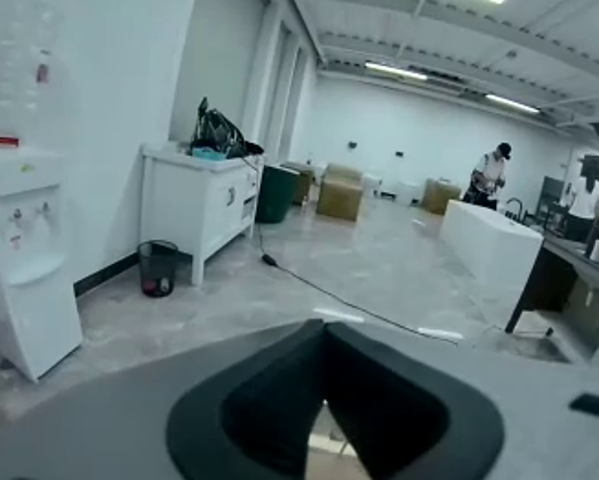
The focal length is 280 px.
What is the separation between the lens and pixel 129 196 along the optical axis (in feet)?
5.041

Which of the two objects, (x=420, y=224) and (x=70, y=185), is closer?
(x=70, y=185)

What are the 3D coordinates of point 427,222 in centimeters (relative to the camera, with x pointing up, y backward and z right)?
(25.1, -442.8, 218.3)

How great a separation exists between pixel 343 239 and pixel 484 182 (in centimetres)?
237.9

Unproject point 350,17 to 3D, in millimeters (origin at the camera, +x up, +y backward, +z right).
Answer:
(3194, -3138, 706)

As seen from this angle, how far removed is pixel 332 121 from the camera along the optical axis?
454.5 cm

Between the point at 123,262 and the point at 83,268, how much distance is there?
320mm

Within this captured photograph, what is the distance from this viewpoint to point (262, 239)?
2.655m

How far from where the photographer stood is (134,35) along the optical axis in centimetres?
109.2

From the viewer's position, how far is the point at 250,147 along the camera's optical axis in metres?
2.228

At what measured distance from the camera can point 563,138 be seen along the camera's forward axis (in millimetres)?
3662

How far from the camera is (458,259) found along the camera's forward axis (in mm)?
2999

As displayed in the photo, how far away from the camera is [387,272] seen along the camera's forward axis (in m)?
2.445

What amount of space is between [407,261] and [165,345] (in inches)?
90.65

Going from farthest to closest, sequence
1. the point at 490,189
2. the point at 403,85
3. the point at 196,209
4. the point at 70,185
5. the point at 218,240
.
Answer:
the point at 403,85 > the point at 490,189 > the point at 218,240 > the point at 196,209 > the point at 70,185

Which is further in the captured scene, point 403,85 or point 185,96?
point 403,85

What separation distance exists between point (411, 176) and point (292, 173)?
2.820 metres

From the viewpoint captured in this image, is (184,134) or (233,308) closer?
(233,308)

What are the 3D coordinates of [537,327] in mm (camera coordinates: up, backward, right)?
(-770, -1745, 1833)

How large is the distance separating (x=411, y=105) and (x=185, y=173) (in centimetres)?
416.5

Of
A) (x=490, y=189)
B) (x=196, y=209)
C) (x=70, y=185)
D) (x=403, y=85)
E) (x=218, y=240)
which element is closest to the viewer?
(x=70, y=185)

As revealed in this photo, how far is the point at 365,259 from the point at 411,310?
0.827 m

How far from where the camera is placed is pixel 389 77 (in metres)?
4.089
